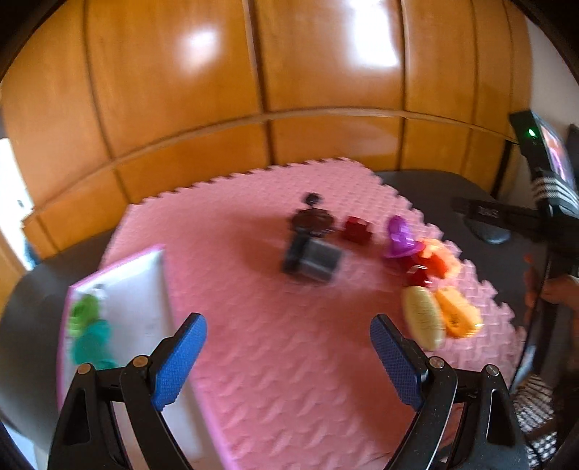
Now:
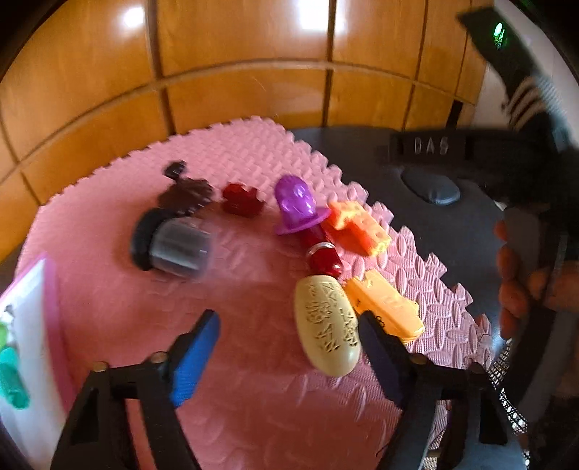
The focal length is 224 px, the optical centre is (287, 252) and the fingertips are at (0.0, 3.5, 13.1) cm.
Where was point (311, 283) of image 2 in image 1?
[414, 290]
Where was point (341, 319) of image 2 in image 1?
[435, 313]
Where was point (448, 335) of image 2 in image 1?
[495, 337]
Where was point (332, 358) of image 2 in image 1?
[430, 336]
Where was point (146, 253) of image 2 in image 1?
[296, 261]
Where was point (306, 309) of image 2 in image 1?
[413, 305]
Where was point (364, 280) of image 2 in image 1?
[446, 292]
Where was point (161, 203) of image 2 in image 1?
[295, 223]
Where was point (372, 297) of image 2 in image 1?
[451, 302]
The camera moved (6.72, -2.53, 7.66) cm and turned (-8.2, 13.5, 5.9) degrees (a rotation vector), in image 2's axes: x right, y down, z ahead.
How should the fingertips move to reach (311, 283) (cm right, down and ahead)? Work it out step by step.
In image 1: (414, 290)
Lens distortion: too large to triangulate
Depth by eye ≈ 15.8 cm
Right of the camera = (x - centre x) * depth / focal length = (311 - 287) * 15.8 / 224 = 1.7 cm
Down from the camera = (y - centre y) * depth / focal length = (283 - 252) * 15.8 / 224 = 2.2 cm
From the fingertips = (right, down, depth) - fingertips = (1.7, 2.2, 15.8) - (0.0, 3.5, 13.1) = (1.7, -1.3, 2.7) cm
Would closing now pinch that exact spot? no
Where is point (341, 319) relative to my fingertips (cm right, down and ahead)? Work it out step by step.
In image 1: (435, 313)
Lens distortion: too large to triangulate
Depth by eye ≈ 13.7 cm
Right of the camera ≈ 3.5 cm
Down from the camera ≈ 4.4 cm
From the fingertips = (right, down, depth) - fingertips = (3.5, 4.4, 13.7) - (0.0, 3.5, 13.1) = (3.5, 0.9, 0.6) cm
Would closing now pinch that exact spot? maybe
